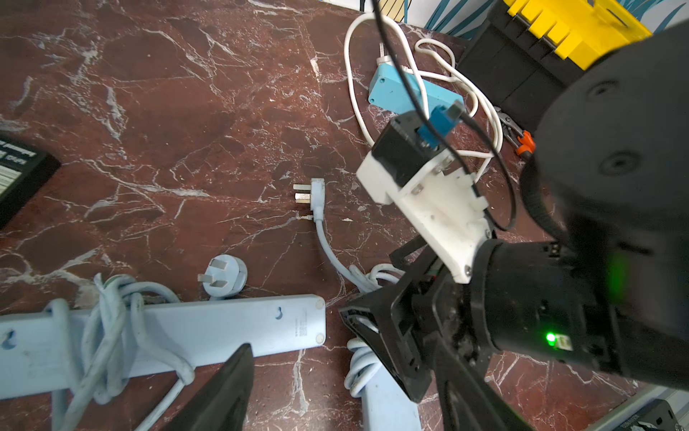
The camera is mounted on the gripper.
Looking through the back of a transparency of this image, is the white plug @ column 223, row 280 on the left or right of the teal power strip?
right
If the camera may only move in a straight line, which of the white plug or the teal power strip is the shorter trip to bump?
the white plug
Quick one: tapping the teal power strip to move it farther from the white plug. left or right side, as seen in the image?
left
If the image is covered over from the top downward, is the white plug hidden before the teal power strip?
no
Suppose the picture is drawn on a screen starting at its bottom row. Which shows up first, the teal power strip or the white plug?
the white plug
